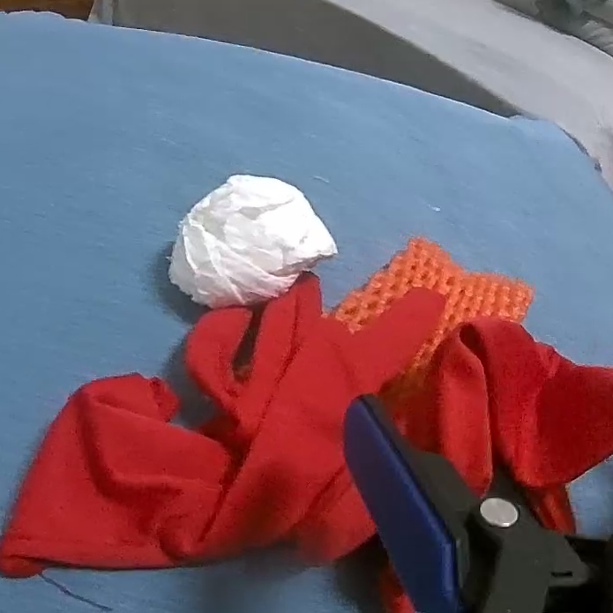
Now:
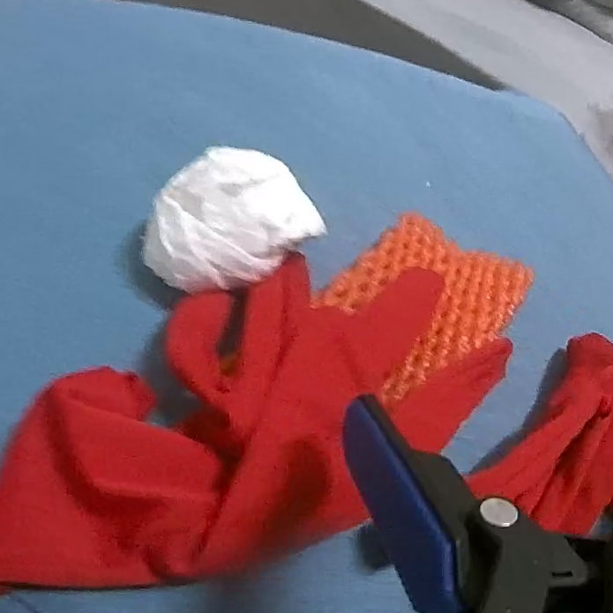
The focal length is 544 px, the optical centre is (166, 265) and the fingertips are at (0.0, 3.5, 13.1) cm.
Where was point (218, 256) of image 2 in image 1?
[238, 273]
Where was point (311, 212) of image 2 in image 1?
[323, 233]
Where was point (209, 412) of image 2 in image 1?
[223, 413]
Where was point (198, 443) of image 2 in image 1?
[211, 440]
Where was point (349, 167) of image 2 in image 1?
[362, 193]
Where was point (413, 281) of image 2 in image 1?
[417, 301]
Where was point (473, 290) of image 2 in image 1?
[474, 308]
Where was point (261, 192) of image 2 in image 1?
[277, 215]
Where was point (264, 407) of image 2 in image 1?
[268, 410]
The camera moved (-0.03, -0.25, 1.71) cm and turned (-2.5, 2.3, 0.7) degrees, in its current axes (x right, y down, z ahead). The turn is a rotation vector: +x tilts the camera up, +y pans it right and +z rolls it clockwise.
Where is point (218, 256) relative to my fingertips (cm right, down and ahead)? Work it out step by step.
In image 1: (238, 273)
Lens distortion: small
Without the rotation = (238, 273) rotated by (2.5, -2.3, -0.7) degrees = (216, 249)
Parallax in y = 249 − 256 = -7 px, too small to triangulate
Estimated depth ≈ 17.7 cm
Right of the camera = (x − centre x) × depth ÷ focal length = (218 − 166) × 17.7 ÷ 544 = 1.7 cm
Down from the camera = (y − centre y) × depth ÷ focal length = (256 − 265) × 17.7 ÷ 544 = -0.3 cm
Offset = (right, down, depth) − fingertips = (1.7, -0.3, 17.7) − (0.0, 3.5, 13.1) = (1.7, -3.8, 4.6) cm
If I closed now, would that point be between the fingertips? no
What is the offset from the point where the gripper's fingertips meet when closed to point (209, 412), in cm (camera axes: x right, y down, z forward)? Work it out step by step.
In image 1: (223, 413)
Lens distortion: small
Without the rotation = (223, 413) rotated by (2.5, -2.3, -0.7) degrees = (202, 387)
Parallax in y = 387 − 412 = -25 px
Pixels from centre = 387 − 265 = 122 px
Depth = (focal length × move down − pixels from centre × move ahead) ÷ parallax = (544 × (-0.25) − 122 × 1.71) ÷ (-25) = (-136 − 208.62) ÷ (-25) = -344.62 ÷ (-25) = 13.8 cm
Right of the camera = (x − centre x) × depth ÷ focal length = (209 − 166) × 13.8 ÷ 544 = 1.1 cm
Down from the camera = (y − centre y) × depth ÷ focal length = (412 − 265) × 13.8 ÷ 544 = 3.7 cm
Offset = (right, down, depth) − fingertips = (1.1, 3.7, 13.8) − (0.0, 3.5, 13.1) = (1.1, 0.2, 0.7) cm
If I closed now, would that point be between the fingertips? maybe
